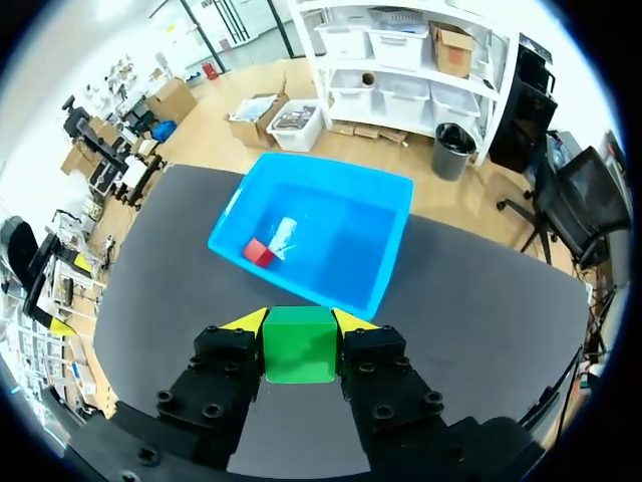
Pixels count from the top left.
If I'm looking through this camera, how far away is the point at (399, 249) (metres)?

About 0.265 metres.

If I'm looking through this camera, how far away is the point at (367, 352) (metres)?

About 0.076 metres.

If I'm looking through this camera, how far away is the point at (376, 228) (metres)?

About 0.283 metres.

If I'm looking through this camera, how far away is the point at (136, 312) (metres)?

About 0.330 metres.

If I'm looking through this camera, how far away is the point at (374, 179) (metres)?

About 0.250 metres.

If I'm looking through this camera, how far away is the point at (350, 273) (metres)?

About 0.268 metres.

